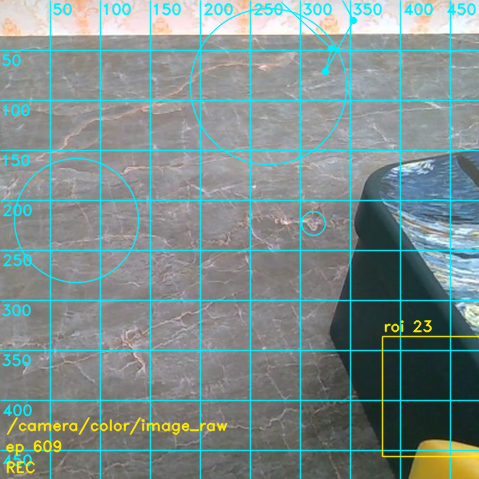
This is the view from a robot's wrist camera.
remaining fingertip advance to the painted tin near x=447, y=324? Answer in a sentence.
The approach depth from the fingertips to the painted tin near x=447, y=324 is about 2.6 centimeters.
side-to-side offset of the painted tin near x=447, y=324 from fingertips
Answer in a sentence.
The arm's lateral step to align the jaws with the painted tin near x=447, y=324 is 6.3 centimeters right.
